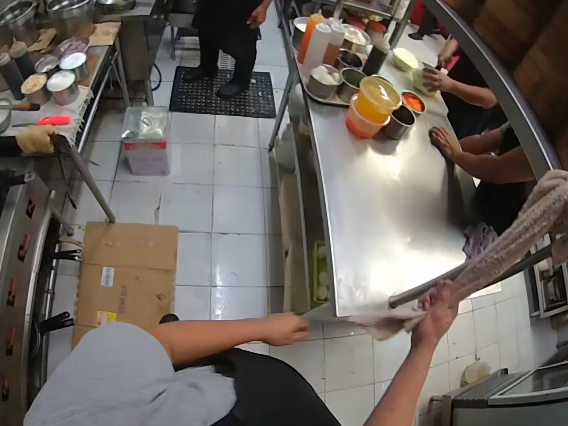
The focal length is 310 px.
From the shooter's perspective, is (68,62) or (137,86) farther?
(137,86)

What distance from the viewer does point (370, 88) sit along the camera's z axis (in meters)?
0.874

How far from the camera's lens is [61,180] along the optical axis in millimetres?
1229

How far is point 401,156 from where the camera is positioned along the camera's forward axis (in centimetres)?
97.8

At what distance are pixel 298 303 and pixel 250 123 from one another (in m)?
1.264

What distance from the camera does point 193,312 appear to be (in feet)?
4.451

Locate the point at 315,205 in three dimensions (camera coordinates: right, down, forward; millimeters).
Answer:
(115, -27, 1136)

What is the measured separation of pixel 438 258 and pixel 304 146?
70.5cm

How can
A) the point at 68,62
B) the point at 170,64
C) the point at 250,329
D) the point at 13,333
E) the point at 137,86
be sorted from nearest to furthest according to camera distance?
the point at 250,329 < the point at 13,333 < the point at 68,62 < the point at 137,86 < the point at 170,64

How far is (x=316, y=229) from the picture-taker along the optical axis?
1.117 m

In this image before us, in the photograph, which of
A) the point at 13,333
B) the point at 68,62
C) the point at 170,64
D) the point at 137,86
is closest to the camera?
the point at 13,333

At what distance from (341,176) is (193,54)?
170.5cm

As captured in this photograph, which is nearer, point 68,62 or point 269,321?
point 269,321

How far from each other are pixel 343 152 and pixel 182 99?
1347mm

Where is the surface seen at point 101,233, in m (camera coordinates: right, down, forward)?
(-0.935, 0.118, 1.386)

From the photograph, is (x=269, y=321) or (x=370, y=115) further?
(x=370, y=115)

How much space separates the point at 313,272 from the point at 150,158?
95.4 cm

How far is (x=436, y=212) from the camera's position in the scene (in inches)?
35.37

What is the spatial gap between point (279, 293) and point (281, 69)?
1667 millimetres

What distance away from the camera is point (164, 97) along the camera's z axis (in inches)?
70.49

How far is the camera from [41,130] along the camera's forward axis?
71.8 centimetres

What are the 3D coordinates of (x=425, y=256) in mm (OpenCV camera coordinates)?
(415, 129, 823)

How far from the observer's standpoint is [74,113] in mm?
819
